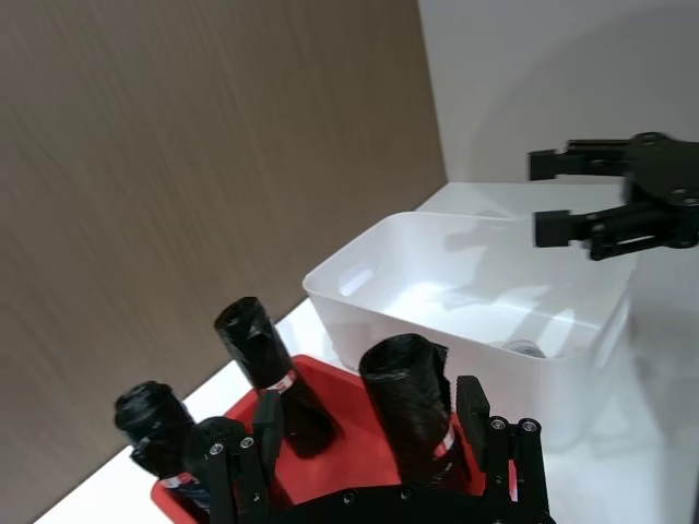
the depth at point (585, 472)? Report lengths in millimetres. 338 mm
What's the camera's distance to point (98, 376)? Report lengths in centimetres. 46.0 cm
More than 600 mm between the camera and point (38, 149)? No
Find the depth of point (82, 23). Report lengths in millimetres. 408 mm
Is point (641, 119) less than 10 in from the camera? No
